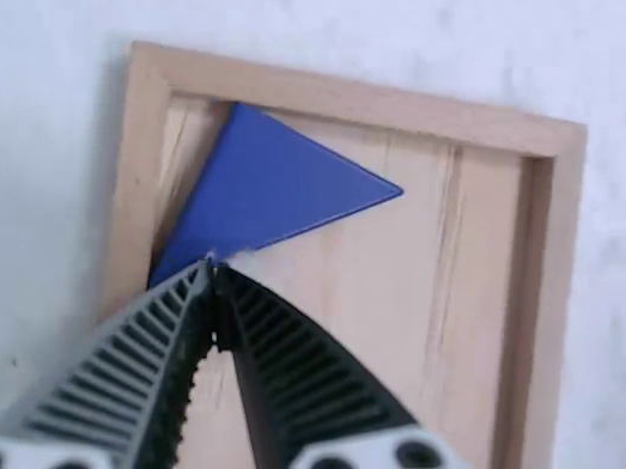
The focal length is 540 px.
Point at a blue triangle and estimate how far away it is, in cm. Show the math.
Location: (263, 188)
Edge pixels: (229, 113), (277, 241)
Size in pixels = √((277 - 229)² + (241 - 113)²) = 137 px
Real size ≈ 3.3 cm
Depth = focal length × real size / size in pixels = 540 × 3.3 / 137 = 13.0 cm
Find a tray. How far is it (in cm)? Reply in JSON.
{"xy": [365, 102], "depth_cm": 13.8}
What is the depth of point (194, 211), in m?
0.13
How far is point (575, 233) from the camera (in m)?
0.15
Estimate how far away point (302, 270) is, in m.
0.14
